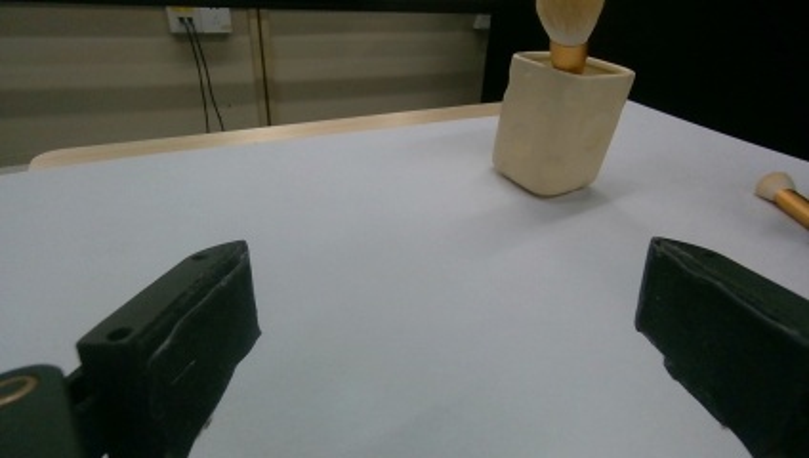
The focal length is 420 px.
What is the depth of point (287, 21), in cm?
138.0
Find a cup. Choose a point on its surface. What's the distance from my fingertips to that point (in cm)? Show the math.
Where the fingertips would meet: pixel (440, 256), depth ≈ 11.4 cm
Cup: pixel (558, 130), depth ≈ 33.2 cm
Forward = object depth − fingertip depth = 33.2 − 11.4 = 21.8 cm
Right of the fingertips ≈ 11.3 cm
Down from the fingertips ≈ -8.7 cm
Total distance = √(forward² + right² + down²) = √(21.8² + 11.3² + (-8.7)²) = 26.1 cm
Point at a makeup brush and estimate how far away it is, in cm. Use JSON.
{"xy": [785, 193], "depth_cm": 39.0}
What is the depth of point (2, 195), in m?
0.308
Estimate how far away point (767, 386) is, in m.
0.064
